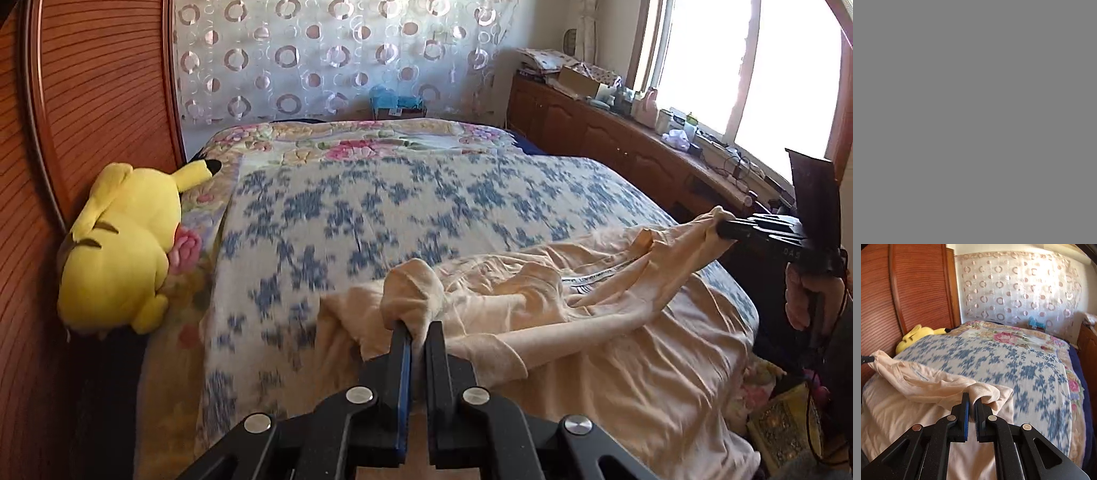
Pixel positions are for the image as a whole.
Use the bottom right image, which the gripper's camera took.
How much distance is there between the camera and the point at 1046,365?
0.314 metres

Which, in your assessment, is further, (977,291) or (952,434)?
(977,291)

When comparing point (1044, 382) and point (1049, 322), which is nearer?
point (1044, 382)

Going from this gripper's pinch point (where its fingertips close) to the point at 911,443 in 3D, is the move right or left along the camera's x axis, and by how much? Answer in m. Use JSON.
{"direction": "left", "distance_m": 0.031}

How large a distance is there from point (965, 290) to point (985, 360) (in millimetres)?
2247

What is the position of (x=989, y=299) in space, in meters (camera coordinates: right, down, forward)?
(0.222, -1.211, 1.924)

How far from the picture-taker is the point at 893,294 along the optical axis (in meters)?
0.608

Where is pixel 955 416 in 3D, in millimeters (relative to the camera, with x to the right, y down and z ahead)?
(-17, 39, 72)

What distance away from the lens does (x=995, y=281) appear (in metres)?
1.661

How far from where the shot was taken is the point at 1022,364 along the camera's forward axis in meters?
0.319

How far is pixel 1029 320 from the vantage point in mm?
1774

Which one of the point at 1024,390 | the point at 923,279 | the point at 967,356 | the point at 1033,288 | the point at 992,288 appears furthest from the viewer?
the point at 992,288

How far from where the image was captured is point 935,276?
904mm

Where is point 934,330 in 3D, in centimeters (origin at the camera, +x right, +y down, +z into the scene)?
(-39.7, -28.3, 92.3)

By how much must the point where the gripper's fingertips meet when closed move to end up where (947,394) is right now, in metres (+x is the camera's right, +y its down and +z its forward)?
(-0.038, 0.003, 0.027)

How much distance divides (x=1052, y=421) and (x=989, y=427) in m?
0.193

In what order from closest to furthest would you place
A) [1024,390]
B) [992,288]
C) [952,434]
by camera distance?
[952,434]
[1024,390]
[992,288]

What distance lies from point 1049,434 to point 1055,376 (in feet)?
0.573

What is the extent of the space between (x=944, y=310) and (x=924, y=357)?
1.091 meters

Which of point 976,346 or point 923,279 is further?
point 923,279

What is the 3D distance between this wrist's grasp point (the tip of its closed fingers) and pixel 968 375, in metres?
0.160

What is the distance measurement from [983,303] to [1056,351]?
165.5cm

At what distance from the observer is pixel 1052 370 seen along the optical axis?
29.2cm

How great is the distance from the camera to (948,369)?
311mm

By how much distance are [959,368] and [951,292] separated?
1319 millimetres

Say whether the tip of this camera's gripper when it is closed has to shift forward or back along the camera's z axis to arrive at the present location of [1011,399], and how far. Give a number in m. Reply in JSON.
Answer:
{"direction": "forward", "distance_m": 0.091}

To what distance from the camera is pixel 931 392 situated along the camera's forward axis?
15.5cm
